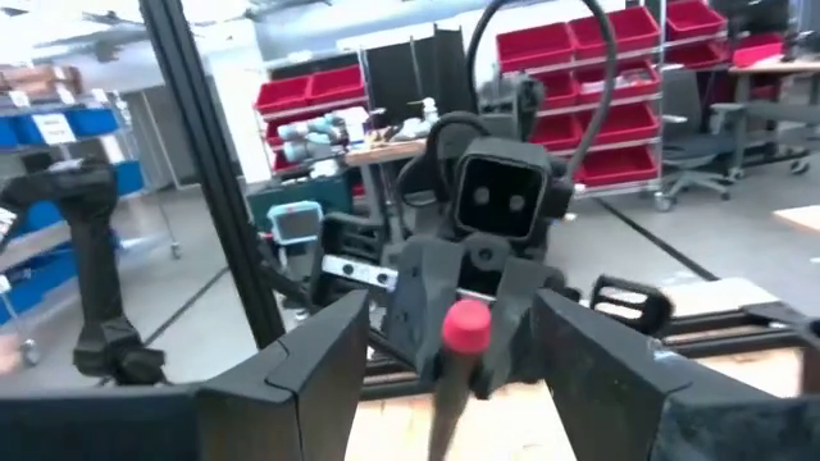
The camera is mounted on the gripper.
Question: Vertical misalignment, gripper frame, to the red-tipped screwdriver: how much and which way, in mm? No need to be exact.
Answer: Down by 12 millimeters

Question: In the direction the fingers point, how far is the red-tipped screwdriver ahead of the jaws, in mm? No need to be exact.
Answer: Approx. 11 millimeters

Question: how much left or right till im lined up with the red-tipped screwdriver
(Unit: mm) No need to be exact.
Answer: Right by 6 millimeters

